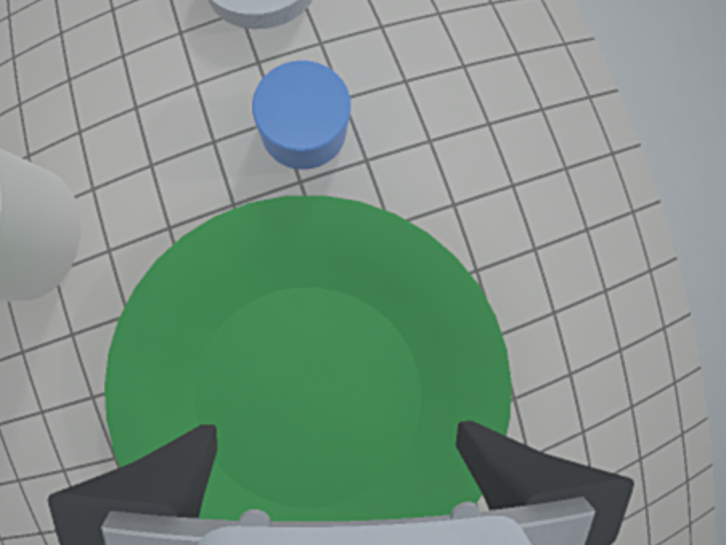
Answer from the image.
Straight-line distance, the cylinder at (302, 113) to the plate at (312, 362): 13.3 cm.
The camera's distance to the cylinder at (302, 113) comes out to 24.1 cm.
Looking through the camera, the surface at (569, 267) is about 29.3 cm away.
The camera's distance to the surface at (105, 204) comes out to 26.9 cm.
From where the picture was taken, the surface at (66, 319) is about 26.4 cm away.
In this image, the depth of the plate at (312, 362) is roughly 27.2 cm.
